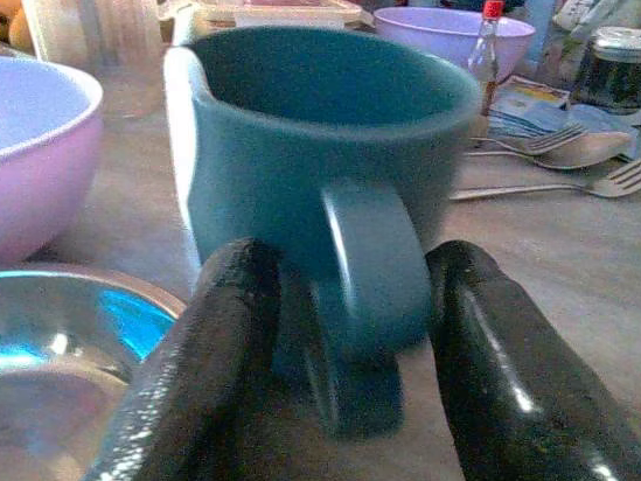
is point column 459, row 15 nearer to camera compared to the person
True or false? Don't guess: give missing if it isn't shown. missing
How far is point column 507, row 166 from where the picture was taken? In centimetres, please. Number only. 30.0
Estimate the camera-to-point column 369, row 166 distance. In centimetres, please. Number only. 8.7
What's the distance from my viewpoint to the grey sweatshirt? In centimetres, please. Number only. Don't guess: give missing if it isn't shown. missing
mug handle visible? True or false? true
